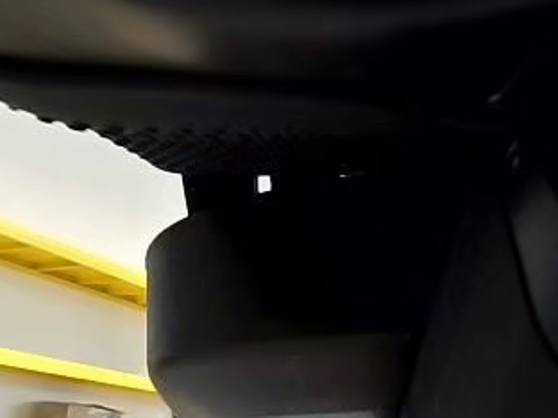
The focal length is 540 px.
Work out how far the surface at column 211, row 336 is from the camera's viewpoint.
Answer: 11.0 centimeters
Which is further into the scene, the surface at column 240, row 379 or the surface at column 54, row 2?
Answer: the surface at column 240, row 379
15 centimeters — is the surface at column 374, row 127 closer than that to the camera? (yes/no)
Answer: yes
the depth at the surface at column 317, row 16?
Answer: 5.9 centimeters
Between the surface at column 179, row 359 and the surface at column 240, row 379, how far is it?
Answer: 1.3 centimeters
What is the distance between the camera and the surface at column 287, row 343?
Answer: 10.3 centimeters
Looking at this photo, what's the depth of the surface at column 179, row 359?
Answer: 11.4 centimeters
